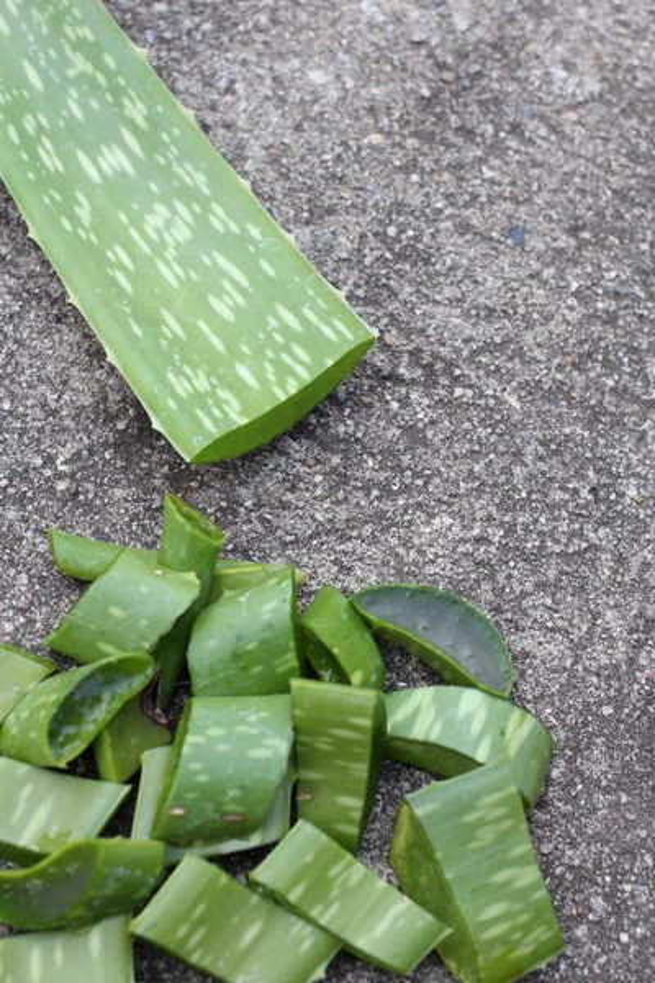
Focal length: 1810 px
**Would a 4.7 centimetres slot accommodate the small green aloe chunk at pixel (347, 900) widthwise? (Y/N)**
Y

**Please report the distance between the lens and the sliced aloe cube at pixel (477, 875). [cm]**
53.9 centimetres, roughly.

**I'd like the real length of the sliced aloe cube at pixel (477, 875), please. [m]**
About 0.063 metres, I think.

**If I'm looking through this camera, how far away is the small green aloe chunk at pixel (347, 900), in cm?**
It's about 53.8 centimetres away.

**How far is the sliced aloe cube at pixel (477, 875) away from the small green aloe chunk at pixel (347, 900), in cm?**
Looks like 3.9 centimetres.

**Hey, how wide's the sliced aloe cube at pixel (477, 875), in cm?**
The sliced aloe cube at pixel (477, 875): about 3.8 centimetres.

